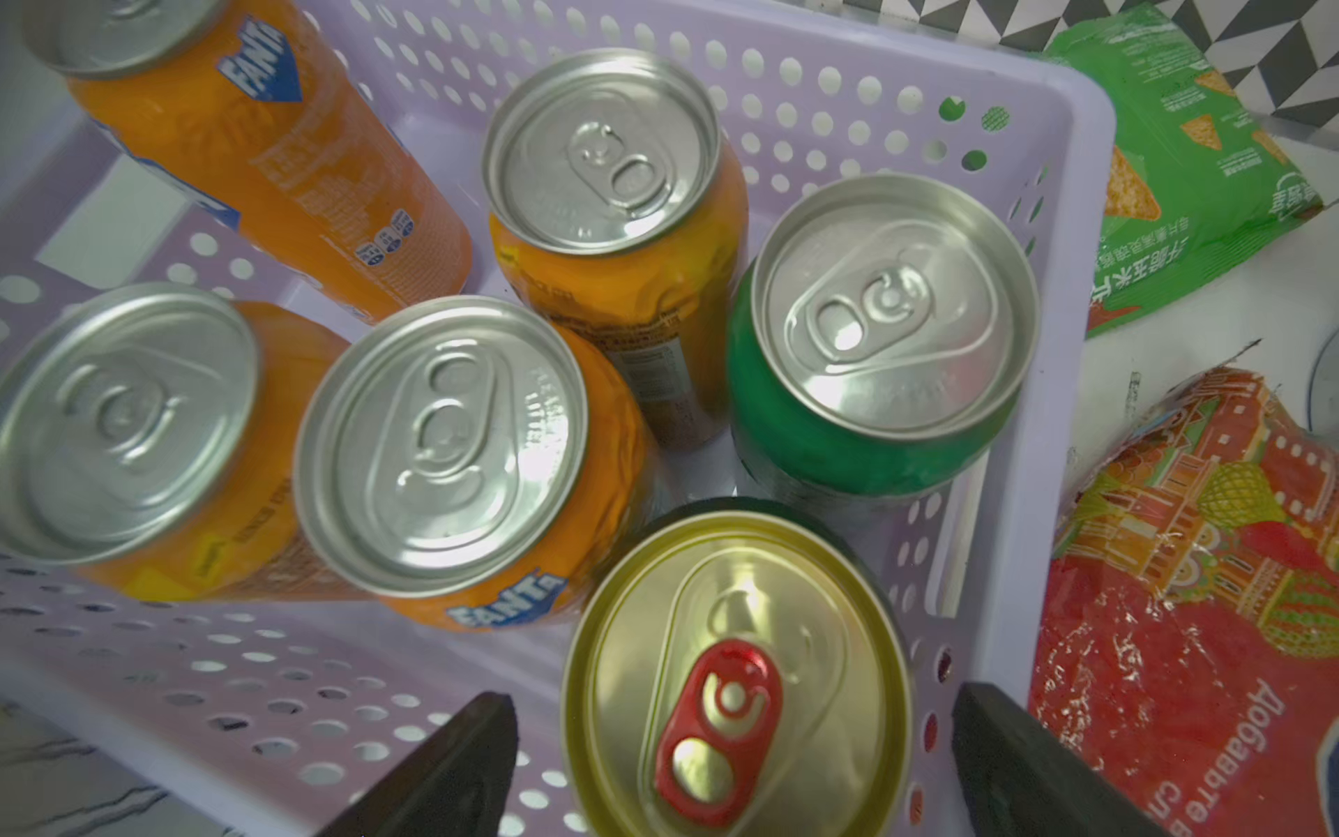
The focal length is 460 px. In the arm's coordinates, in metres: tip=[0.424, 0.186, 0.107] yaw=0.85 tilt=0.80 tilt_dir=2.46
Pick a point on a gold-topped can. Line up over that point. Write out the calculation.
Gold-topped can: at (730, 651)
Going straight down, the gripper lands at: (710, 706)
Error right in the image ≈ 0.004 m
Error up in the image ≈ 0.011 m
Image right, in the arm's axes = (cos(yaw), sin(yaw)) = (cos(0.85), sin(0.85)) = (0.660, 0.751)
Image up, in the arm's axes = (-sin(yaw), cos(yaw)) = (-0.751, 0.660)
Move = error right * image right + error up * image up = 0.004 * (0.660, 0.751) + 0.011 * (-0.751, 0.660) = (-0.006, 0.010) m
Goal = tip + move = (0.424, 0.186) + (-0.006, 0.010) = (0.418, 0.196) m
Distance to move = sqrt((-0.006)^2 + 0.010^2) = 0.012 m
Lined up already (within 0.02 m)? 0.012 < 0.02, so yes
